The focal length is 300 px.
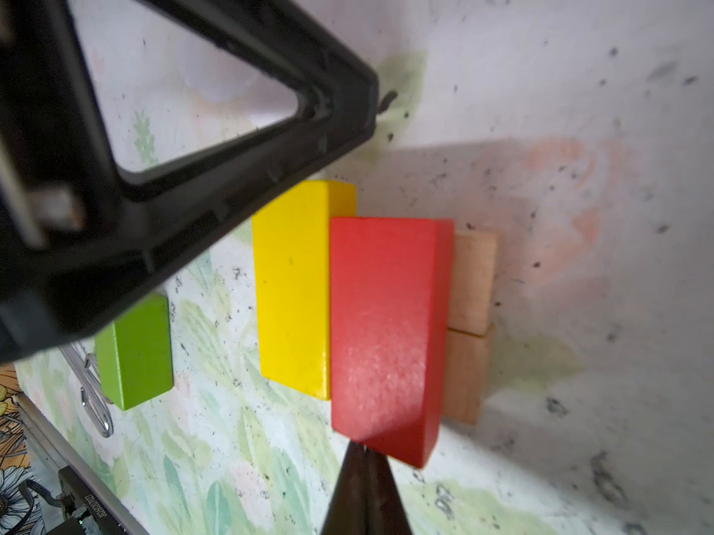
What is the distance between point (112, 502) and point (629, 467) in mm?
447

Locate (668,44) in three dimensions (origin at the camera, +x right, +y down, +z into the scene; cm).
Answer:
(6.6, -4.4, 6.4)

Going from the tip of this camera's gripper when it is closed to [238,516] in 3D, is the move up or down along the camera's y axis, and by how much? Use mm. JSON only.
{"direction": "down", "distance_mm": 89}

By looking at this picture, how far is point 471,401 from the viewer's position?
8.0cm

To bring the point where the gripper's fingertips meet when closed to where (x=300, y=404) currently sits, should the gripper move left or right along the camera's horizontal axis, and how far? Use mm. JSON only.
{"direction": "left", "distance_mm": 27}

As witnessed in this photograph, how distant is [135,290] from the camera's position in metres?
0.05

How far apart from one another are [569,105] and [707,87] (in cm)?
2.4

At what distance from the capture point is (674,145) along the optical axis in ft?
0.21

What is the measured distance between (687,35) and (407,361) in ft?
0.29

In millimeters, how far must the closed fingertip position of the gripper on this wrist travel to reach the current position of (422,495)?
39

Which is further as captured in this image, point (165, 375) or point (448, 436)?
point (165, 375)

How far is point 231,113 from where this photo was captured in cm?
13.7

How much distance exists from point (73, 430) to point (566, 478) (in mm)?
484

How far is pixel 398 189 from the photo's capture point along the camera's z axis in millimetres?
100

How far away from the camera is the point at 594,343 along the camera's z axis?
7.6cm

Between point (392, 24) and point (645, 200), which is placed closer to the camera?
point (645, 200)

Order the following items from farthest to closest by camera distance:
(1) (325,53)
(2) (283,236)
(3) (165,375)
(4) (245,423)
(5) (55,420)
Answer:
(5) (55,420)
(3) (165,375)
(4) (245,423)
(2) (283,236)
(1) (325,53)

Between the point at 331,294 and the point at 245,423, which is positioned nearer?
the point at 331,294

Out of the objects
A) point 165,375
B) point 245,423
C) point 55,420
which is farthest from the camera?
point 55,420

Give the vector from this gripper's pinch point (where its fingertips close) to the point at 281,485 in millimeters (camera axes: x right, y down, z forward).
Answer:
(-41, 52, 62)

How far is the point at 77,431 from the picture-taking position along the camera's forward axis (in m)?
0.34

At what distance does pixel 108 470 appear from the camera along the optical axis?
30.3 centimetres

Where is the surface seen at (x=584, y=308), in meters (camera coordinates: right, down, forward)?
(0.060, 0.010, 0.076)

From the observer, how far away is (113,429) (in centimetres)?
27.5

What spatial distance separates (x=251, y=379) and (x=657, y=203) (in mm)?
166

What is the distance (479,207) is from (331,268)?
4.6cm

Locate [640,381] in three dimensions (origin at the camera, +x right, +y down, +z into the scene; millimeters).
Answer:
(71, 27, 72)
